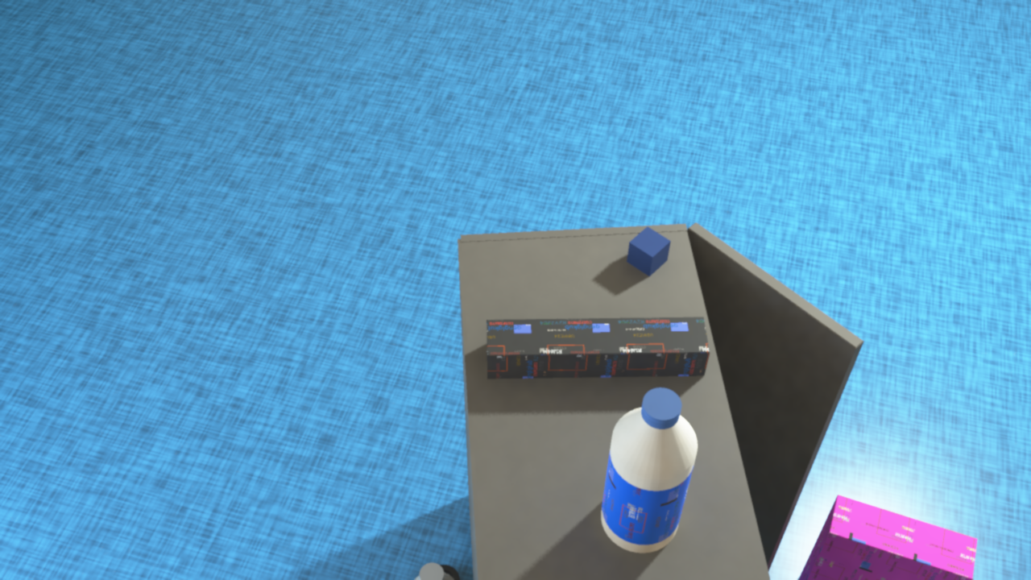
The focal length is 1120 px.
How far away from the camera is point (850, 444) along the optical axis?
1.71 m

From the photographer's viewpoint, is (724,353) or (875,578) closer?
(724,353)

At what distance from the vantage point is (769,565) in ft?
4.93

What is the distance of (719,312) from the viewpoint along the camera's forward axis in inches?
49.83

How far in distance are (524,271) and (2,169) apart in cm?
132.5

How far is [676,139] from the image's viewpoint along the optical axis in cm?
214.3

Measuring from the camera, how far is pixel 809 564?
58.26 inches

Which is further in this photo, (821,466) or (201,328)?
(201,328)

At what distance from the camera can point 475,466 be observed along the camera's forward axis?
3.377 ft

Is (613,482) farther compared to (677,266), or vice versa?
(677,266)

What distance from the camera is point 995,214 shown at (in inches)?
79.71

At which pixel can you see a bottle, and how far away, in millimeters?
(648, 474), 878 millimeters

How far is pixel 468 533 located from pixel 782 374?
57.7 cm

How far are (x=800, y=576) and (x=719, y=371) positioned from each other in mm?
595

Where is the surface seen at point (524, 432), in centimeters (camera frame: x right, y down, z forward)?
(0.9, 13.5, 105.3)

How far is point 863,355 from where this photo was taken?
5.963ft

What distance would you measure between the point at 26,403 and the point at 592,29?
4.365 feet

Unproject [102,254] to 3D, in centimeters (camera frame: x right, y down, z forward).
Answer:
(-71.7, -6.2, 194.1)
